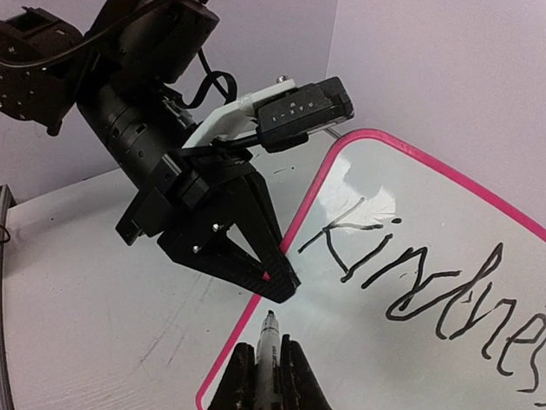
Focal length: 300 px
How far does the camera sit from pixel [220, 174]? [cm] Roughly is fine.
It's about 16 cm away.
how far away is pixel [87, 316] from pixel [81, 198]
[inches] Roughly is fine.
About 9 in.
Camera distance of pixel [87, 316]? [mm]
Approximately 303 mm.
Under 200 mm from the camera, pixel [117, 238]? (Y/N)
N.
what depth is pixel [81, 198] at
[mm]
Pixel [81, 198] sits about 446 mm away.
